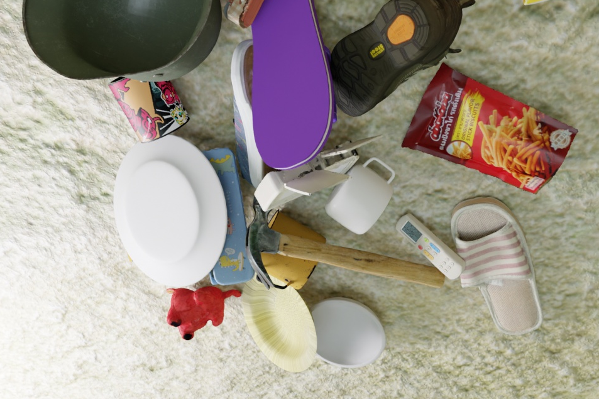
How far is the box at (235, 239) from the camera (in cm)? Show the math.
Endpoints: (224, 147), (232, 284)
Real span ~ 21.5 cm
Span in pixels = sqrt((232 - 224)**2 + (284 - 147)**2) = 137 px
Focal length ~ 580 px
Distance = focal length * real span / span in pixels = 580 * 21.5 / 137 = 91.0 cm
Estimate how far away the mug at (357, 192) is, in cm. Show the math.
Endpoints: (385, 163), (340, 224)
Real span ~ 11.3 cm
Span in pixels = sqrt((385 - 340)**2 + (224 - 163)**2) = 76 px
Distance = focal length * real span / span in pixels = 580 * 11.3 / 76 = 86.2 cm
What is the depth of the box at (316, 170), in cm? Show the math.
Endpoints: (256, 188), (379, 136)
Real span ~ 18.3 cm
Span in pixels = sqrt((379 - 256)**2 + (188 - 136)**2) = 134 px
Distance = focal length * real span / span in pixels = 580 * 18.3 / 134 = 79.2 cm
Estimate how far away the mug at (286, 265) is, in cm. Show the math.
Endpoints: (305, 225), (272, 282)
Real span ~ 10.5 cm
Span in pixels = sqrt((305 - 272)**2 + (282 - 225)**2) = 66 px
Distance = focal length * real span / span in pixels = 580 * 10.5 / 66 = 92.3 cm
